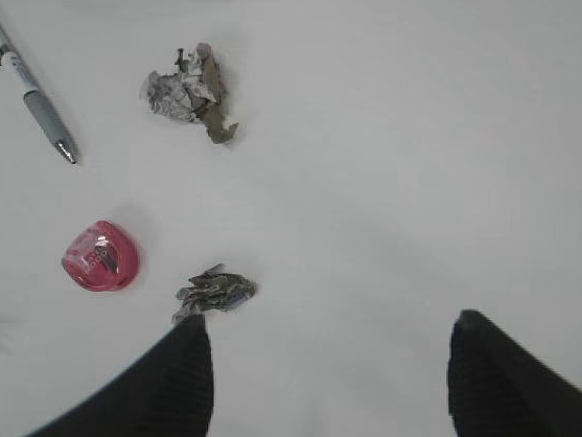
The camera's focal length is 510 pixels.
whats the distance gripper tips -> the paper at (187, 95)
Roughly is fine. 25 cm
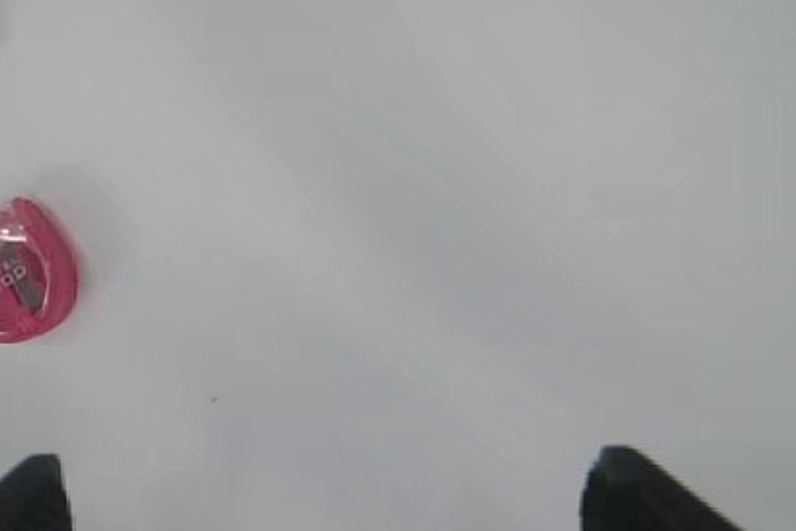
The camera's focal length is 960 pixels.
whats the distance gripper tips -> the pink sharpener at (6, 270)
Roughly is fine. 19 cm
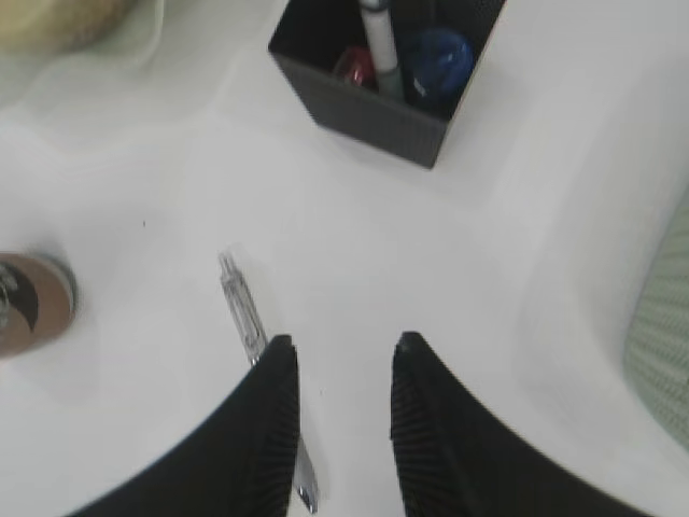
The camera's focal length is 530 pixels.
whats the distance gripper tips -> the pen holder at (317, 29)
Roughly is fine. 16 cm
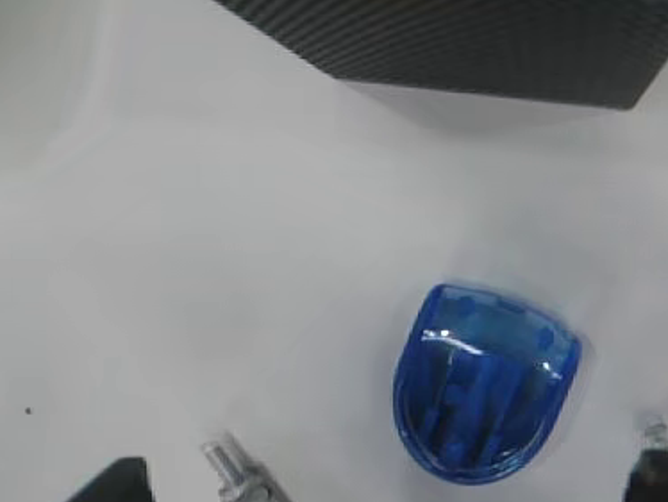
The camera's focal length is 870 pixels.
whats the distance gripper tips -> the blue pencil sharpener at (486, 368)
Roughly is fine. 7 cm
